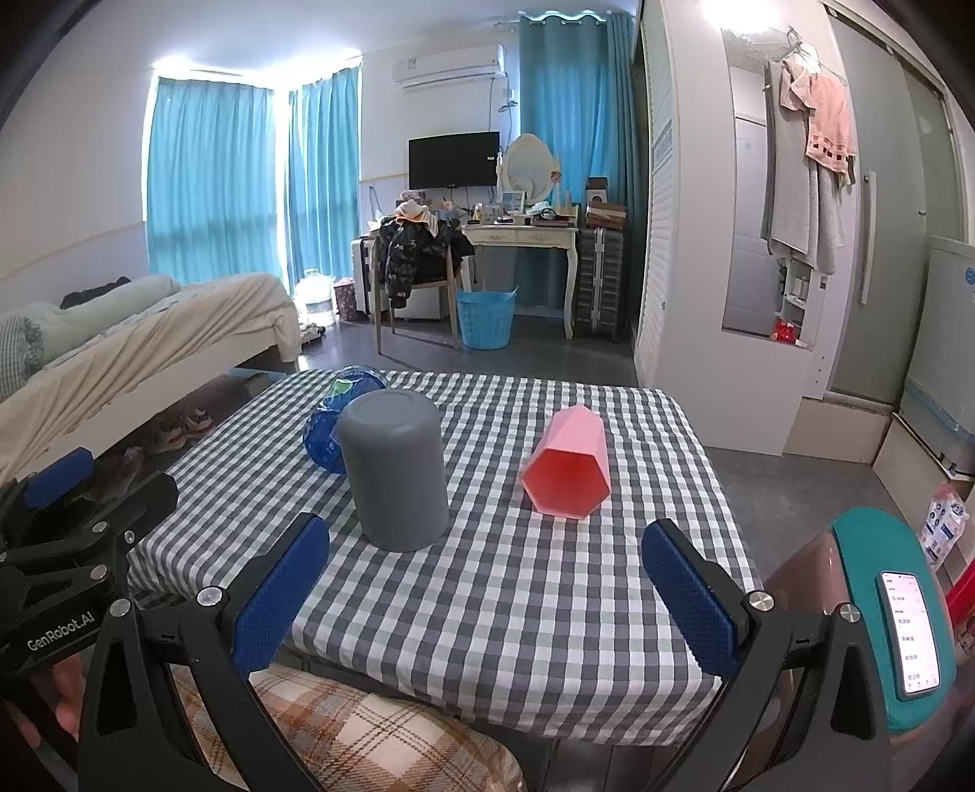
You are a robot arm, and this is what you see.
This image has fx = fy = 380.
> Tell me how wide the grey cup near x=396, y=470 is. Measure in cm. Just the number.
6.5
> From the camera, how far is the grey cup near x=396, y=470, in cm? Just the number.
22.2
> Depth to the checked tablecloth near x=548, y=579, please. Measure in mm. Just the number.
230
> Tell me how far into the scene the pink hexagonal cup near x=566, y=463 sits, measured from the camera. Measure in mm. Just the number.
263
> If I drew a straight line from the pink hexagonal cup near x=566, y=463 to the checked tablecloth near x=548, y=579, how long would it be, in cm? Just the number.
8.3
